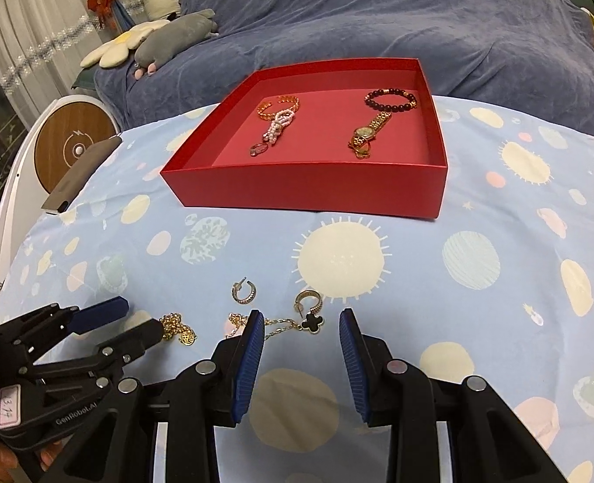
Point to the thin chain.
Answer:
[311, 322]

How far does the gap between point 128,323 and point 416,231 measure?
0.809 feet

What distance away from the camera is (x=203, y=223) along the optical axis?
240 mm

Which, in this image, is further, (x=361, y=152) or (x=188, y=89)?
(x=188, y=89)

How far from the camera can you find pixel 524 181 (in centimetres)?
18.4

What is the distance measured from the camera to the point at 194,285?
0.660 feet

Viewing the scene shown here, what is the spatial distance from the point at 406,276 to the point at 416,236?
0.03m

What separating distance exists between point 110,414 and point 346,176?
0.579ft

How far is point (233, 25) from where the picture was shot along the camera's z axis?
0.96 m

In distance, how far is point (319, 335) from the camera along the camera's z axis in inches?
6.21

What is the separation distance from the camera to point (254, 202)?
22.5 cm

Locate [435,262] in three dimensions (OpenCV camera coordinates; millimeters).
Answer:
(95, 14, 167)

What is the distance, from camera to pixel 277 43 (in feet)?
2.19

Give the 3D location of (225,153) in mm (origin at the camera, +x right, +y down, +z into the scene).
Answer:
(-86, -105, 304)

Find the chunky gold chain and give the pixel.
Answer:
(177, 327)

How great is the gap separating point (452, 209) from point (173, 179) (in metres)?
0.24

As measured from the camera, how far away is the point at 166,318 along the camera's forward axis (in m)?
0.19

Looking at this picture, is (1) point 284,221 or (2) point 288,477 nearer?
(2) point 288,477

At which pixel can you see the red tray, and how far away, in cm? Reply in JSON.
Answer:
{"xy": [309, 185], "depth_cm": 19.1}

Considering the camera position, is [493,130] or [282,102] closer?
[493,130]
